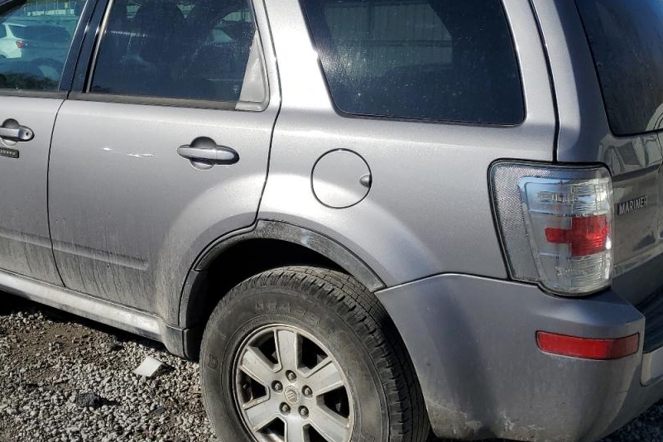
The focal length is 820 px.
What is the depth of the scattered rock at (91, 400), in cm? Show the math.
Endpoints: (72, 400), (114, 402)
Physical size ≈ 19.5 cm
Size in the image = √((114 − 72)² + (402 − 400)²) = 42 px
Distance = focal length × physical size / size in the image = 820 × 19.5 / 42 = 380.7 cm
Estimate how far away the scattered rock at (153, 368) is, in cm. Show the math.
Endpoints: (159, 359), (143, 378)
Physical size ≈ 12.4 cm
Size in the image = √((159 − 143)² + (378 − 359)²) = 25 px
Distance = focal length × physical size / size in the image = 820 × 12.4 / 25 = 406.7 cm
